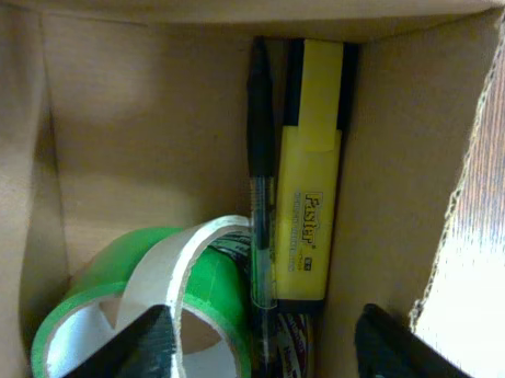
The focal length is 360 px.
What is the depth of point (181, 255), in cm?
11.7
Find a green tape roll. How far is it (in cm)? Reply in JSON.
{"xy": [216, 289], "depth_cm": 13.9}
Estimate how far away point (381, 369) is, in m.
0.077
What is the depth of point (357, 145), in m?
0.128
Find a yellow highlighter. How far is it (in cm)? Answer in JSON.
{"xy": [318, 58], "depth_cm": 13.3}
